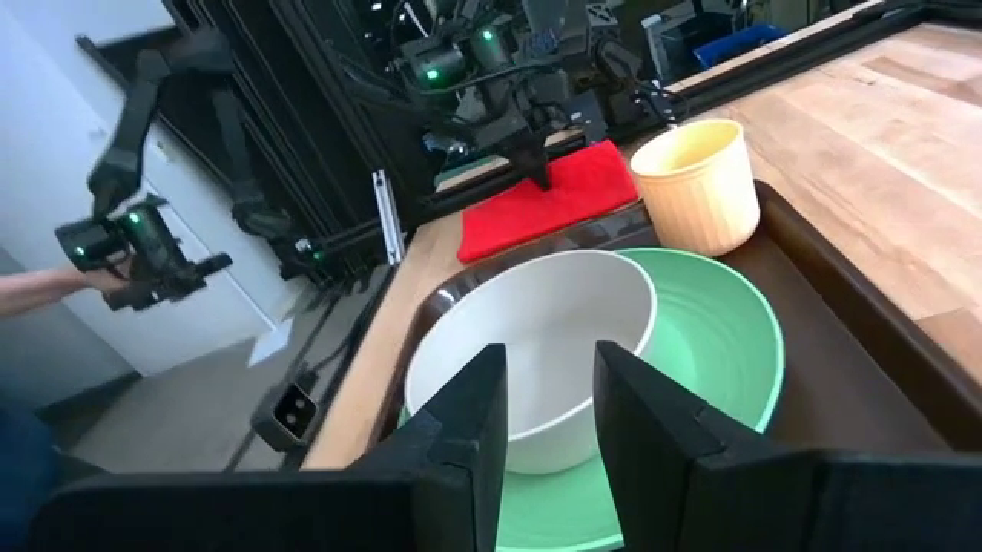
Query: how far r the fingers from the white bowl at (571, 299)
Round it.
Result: 28 centimeters.
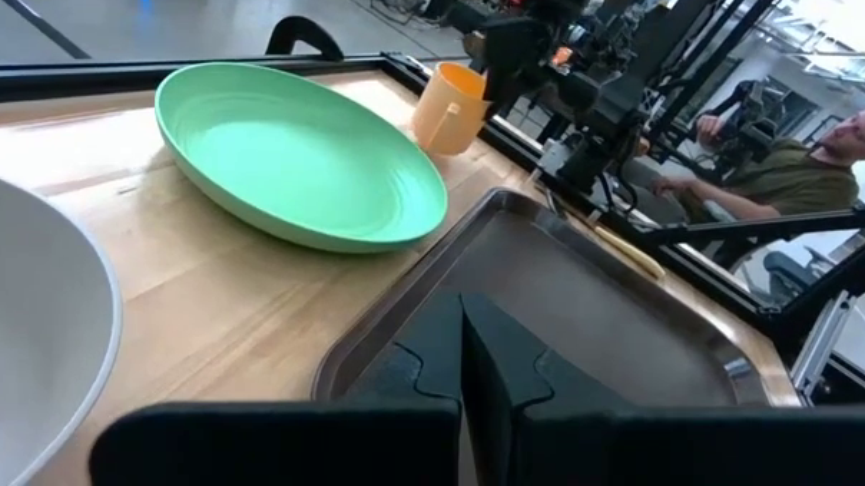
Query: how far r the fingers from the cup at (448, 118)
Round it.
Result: 44 centimeters.
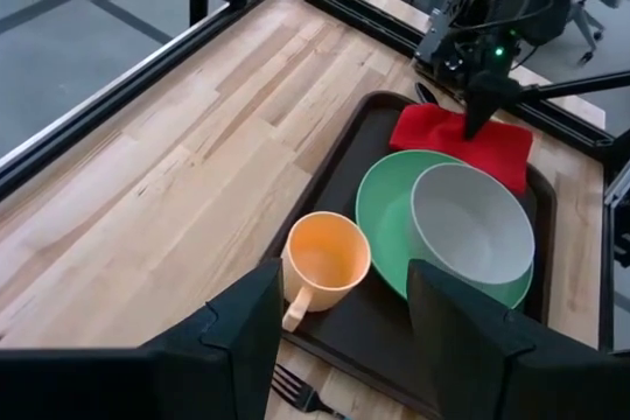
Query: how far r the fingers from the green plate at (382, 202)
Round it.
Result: 42 centimeters.
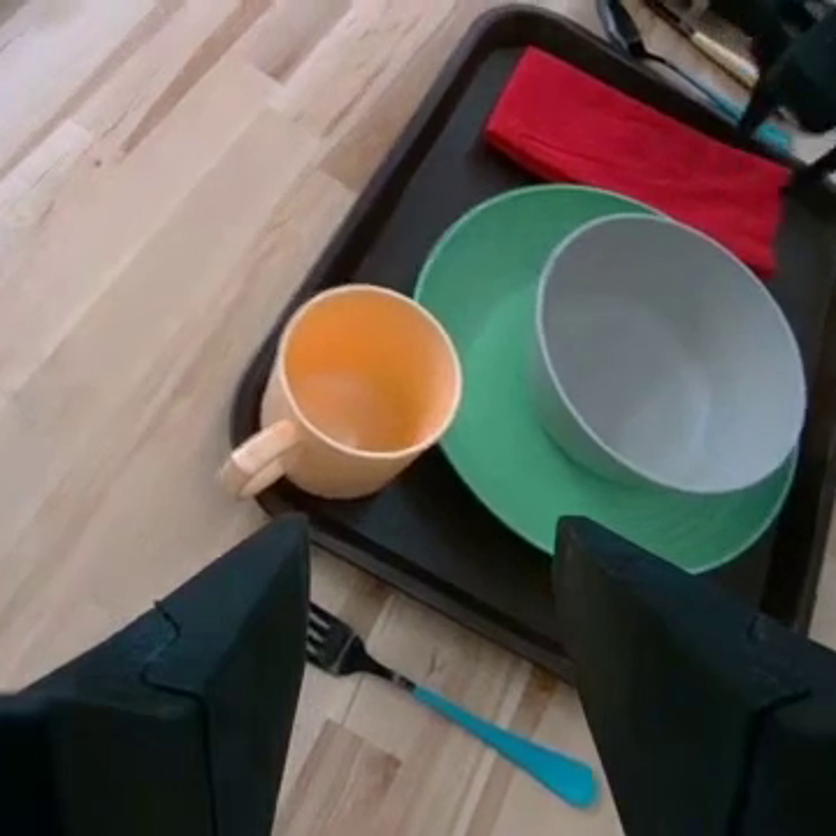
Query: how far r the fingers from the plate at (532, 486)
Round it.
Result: 34 centimeters.
